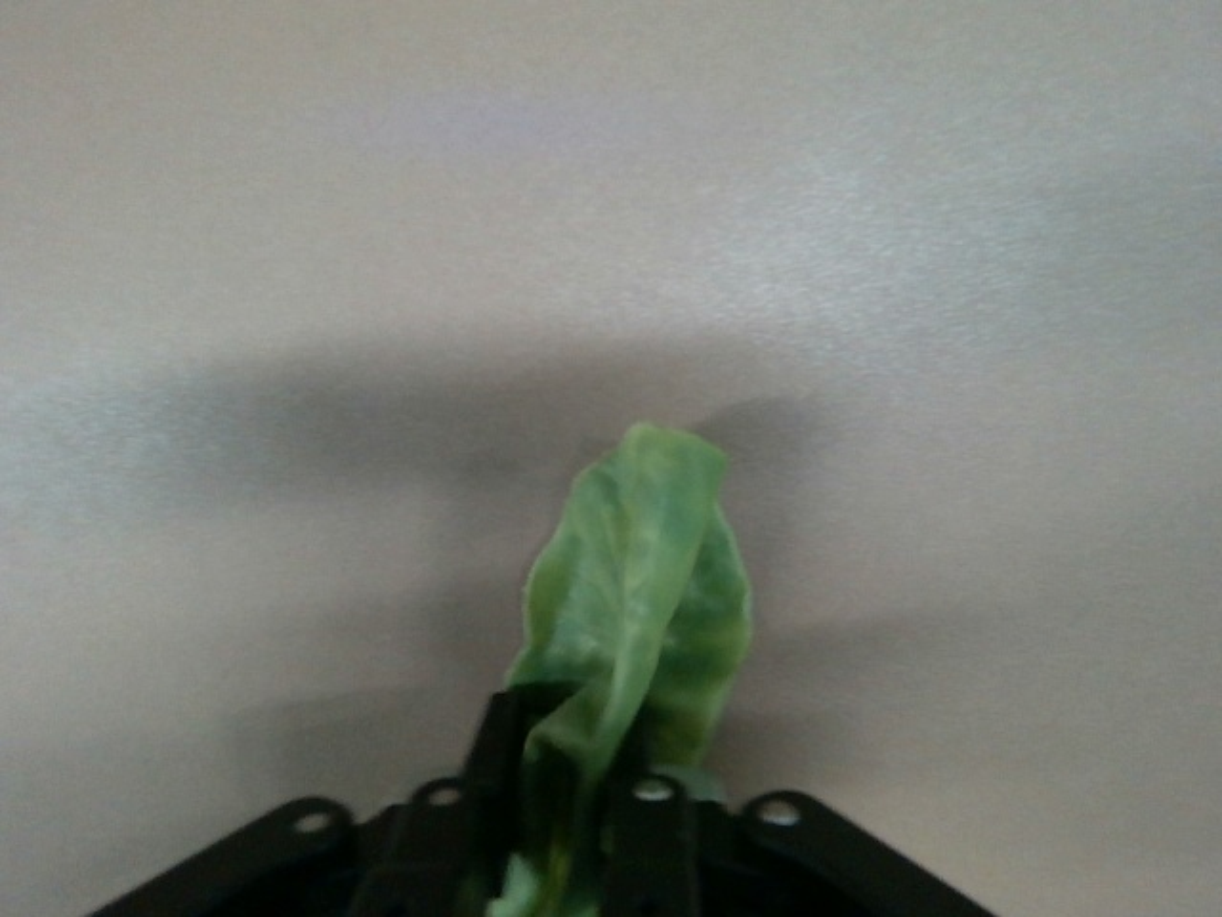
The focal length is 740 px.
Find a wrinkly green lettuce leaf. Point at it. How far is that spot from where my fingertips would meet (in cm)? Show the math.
Where the fingertips would meet: pixel (566, 730), depth: about 16.4 cm
Wrinkly green lettuce leaf: pixel (638, 597), depth: about 12.1 cm
Ahead = object depth - fingertip depth = 12.1 - 16.4 = -4.3 cm
Right of the fingertips: about 1.5 cm
Down from the fingertips: about -3.8 cm
Total distance = sqrt(ahead^2 + right^2 + down^2) = sqrt((-4.3)^2 + 1.5^2 + (-3.8)^2) = 5.9 cm
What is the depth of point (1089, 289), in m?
0.139
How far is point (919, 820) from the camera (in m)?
0.156
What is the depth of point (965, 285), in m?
0.140
